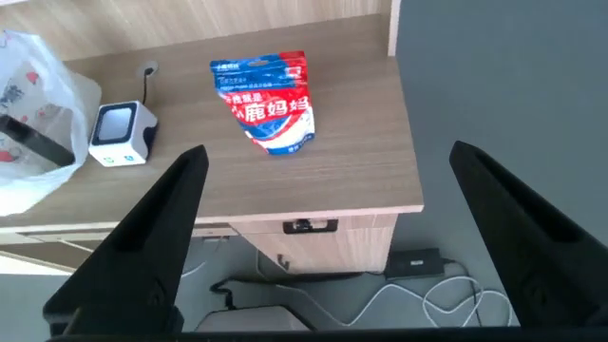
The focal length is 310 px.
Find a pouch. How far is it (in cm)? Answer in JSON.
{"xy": [269, 103], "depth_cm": 48.7}
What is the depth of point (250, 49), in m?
0.735
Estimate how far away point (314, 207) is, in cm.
51.8
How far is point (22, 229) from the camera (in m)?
0.601
